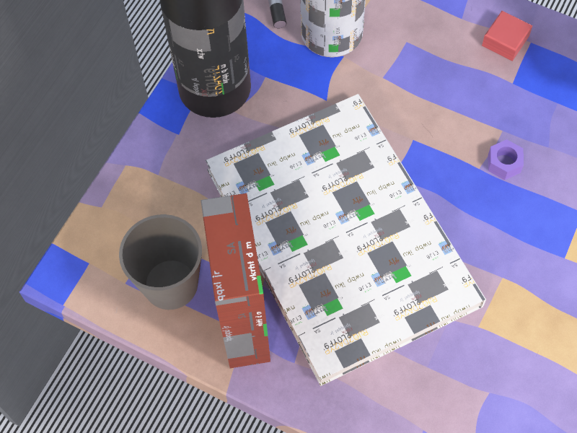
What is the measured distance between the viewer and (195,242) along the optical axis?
0.94 m

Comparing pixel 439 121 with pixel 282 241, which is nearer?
pixel 282 241

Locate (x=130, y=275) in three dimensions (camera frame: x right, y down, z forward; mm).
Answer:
(-140, 52, 922)

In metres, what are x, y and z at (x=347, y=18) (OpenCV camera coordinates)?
(0.059, -0.198, 1.039)

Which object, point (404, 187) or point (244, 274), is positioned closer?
point (244, 274)

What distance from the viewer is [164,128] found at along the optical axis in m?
1.06

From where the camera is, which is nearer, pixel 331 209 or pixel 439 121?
pixel 331 209

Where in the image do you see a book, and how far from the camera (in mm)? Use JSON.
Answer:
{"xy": [345, 239], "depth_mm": 984}

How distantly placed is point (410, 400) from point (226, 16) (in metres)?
0.38

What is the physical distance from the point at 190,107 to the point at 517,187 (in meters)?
0.34

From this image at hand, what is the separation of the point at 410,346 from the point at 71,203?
891 millimetres

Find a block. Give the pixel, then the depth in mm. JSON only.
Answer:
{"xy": [507, 35], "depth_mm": 1081}

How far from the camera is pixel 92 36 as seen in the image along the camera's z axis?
5.009 ft

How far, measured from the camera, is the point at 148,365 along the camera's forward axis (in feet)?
6.38

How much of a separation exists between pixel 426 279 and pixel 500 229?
9.9 cm

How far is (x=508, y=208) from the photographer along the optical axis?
1018 millimetres

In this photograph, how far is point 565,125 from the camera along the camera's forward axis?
1.06 meters

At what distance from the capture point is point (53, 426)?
1.90 metres

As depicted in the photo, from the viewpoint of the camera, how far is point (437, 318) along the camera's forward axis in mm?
948
